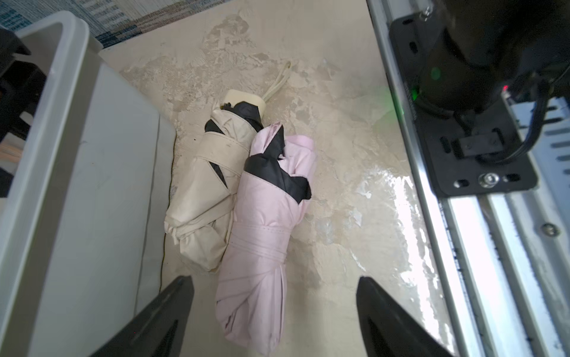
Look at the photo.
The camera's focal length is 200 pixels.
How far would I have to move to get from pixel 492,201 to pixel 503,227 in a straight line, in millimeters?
Just about 21 mm.

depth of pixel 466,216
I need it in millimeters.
176 mm.

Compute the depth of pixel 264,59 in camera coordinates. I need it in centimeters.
The camera is 28.4 cm from pixel 264,59.

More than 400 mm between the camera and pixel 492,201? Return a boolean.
false

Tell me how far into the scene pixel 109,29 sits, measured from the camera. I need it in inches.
About 17.8 in from the camera.

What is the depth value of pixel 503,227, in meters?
Around 0.167 m.

